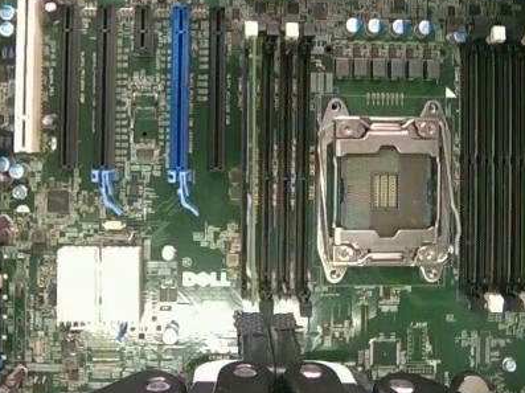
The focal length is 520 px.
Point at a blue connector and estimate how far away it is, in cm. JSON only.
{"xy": [179, 129], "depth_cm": 28.9}
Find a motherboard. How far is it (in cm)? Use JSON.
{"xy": [255, 122], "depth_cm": 29.4}
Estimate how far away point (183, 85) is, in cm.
28.9
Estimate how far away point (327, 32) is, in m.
0.299
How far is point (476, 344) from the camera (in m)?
0.299
